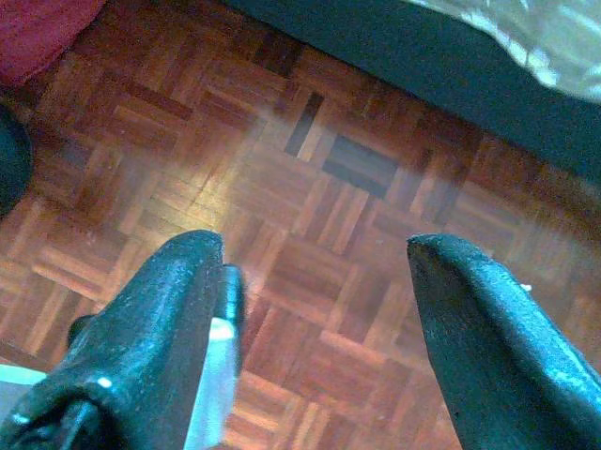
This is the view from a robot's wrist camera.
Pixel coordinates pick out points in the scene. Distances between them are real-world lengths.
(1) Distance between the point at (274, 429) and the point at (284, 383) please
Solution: Somewhere around 8.5cm.
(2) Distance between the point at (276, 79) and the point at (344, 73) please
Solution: Somewhere around 11.6cm.
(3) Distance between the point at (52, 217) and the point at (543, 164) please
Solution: Somewhere around 85.3cm.
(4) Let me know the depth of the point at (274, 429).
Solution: That's 66.0cm.
